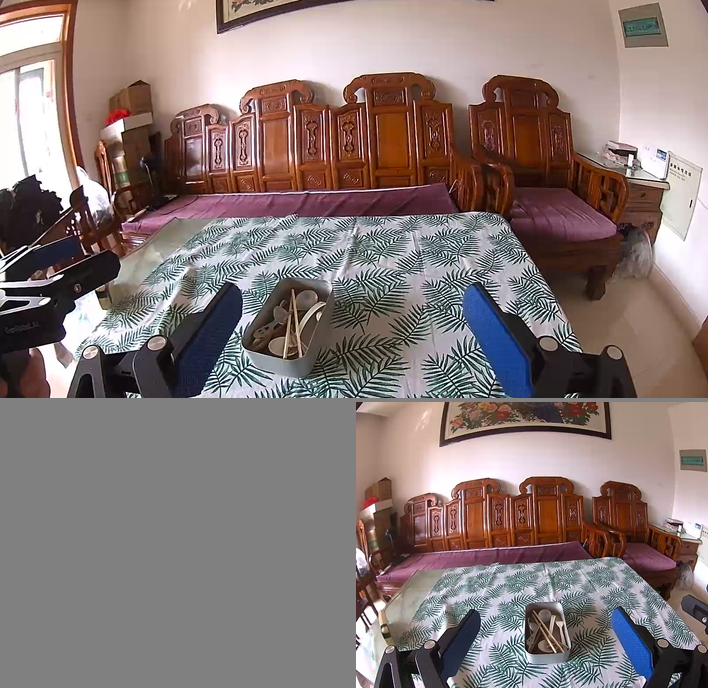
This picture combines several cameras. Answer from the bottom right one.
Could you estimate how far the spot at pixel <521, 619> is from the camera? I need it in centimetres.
52.6 centimetres

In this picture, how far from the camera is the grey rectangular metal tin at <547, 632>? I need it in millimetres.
442 millimetres

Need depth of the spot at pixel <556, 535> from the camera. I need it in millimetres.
1556 millimetres

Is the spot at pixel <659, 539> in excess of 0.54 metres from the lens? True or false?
True

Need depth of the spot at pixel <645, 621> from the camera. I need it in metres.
0.436 metres

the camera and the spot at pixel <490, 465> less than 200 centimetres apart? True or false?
True

